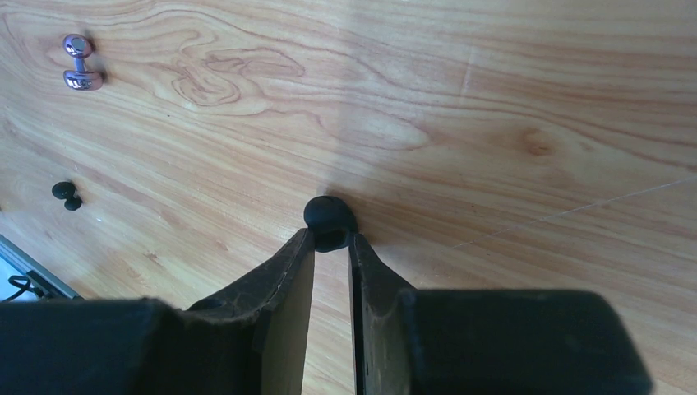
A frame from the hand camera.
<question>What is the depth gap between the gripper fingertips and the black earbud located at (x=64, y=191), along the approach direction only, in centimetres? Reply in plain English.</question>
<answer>In the pointing direction, the distance still to close between the jaws and the black earbud located at (x=64, y=191) is 11.4 cm.</answer>
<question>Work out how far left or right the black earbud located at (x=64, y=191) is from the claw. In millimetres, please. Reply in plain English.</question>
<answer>The lateral offset of the black earbud located at (x=64, y=191) from the gripper fingertips is 238 mm to the left.</answer>
